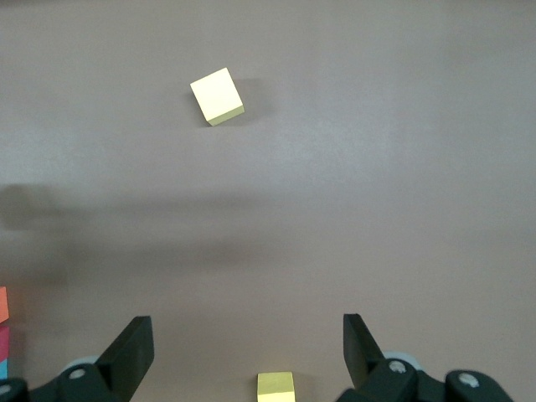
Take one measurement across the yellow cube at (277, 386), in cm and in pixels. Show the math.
Actual span ≈ 6.4 cm
Endpoints: (257, 386), (294, 386)
Apparent span = 294 - 257 = 37 px
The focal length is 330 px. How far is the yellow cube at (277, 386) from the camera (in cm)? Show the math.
Depth = focal length × actual span / apparent span = 330 × 6.4 / 37 = 57.1 cm
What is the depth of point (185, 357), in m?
0.589
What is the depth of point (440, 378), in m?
0.595
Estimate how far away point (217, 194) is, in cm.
56.0
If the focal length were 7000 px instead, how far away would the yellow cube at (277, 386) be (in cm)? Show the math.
Depth = focal length × actual span / apparent span = 7000 × 6.4 / 37 = 1210.8 cm
